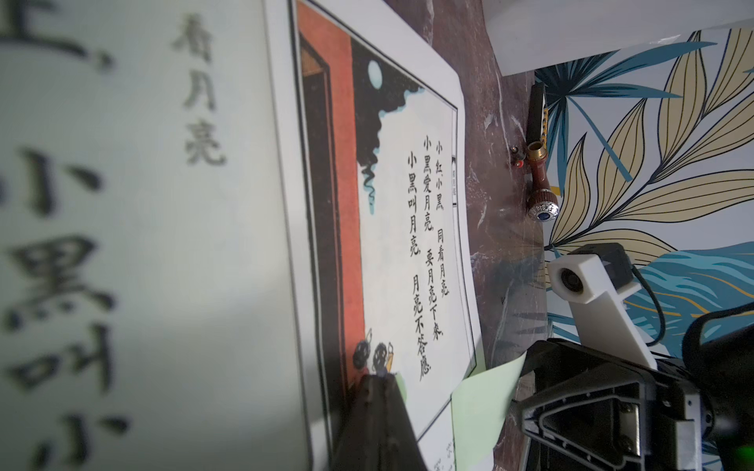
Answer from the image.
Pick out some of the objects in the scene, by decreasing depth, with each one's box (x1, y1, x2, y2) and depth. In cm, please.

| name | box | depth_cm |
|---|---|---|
| black plastic object | [571, 243, 633, 290] | 20.1 |
| black plastic object | [511, 339, 707, 471] | 18.3 |
| illustrated paper page | [293, 1, 476, 461] | 10.7 |
| illustrated paper page | [0, 0, 310, 470] | 5.0 |

